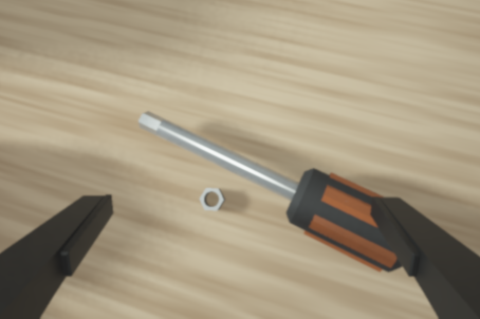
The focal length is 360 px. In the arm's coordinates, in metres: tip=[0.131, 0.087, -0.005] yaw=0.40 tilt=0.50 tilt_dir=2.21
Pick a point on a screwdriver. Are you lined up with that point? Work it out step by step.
Screwdriver: at (312, 204)
Where the gripper would land: (254, 201)
Offset right in the picture ≈ 0.024 m
Offset up in the picture ≈ 0.000 m
Picture right, in the arm's axes = (cos(yaw), sin(yaw)) = (cos(0.40), sin(0.40)) = (0.921, 0.389)
Picture up, in the arm's axes = (-sin(yaw), cos(yaw)) = (-0.389, 0.921)
Move = offset right × picture right + offset up × picture up = 0.024 × (0.921, 0.389) + 0.000 × (-0.389, 0.921) = (0.022, 0.009) m
Target = tip + move = (0.131, 0.087) + (0.022, 0.009) = (0.153, 0.096) m
Length of the move = √(0.022² + 0.009²) = 0.024 m
Lined up (within 0.02 m)? 0.024 ≥ 0.02, so no
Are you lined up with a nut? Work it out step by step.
Nut: at (205, 202)
Where the gripper would land: (254, 201)
Offset right in the picture ≈ -0.022 m
Offset up in the picture ≈ -0.001 m
Picture right, in the arm's axes = (cos(yaw), sin(yaw)) = (cos(0.40), sin(0.40)) = (0.921, 0.389)
Picture up, in the arm's axes = (-sin(yaw), cos(yaw)) = (-0.389, 0.921)
Move = offset right × picture right + offset up × picture up = -0.022 × (0.921, 0.389) + (-0.001) × (-0.389, 0.921) = (-0.020, -0.009) m
Target = tip + move = (0.131, 0.087) + (-0.020, -0.009) = (0.111, 0.078) m
Length of the move = √((-0.020)² + (-0.009)²) = 0.022 m
Lined up (within 0.02 m)? 0.022 ≥ 0.02, so no
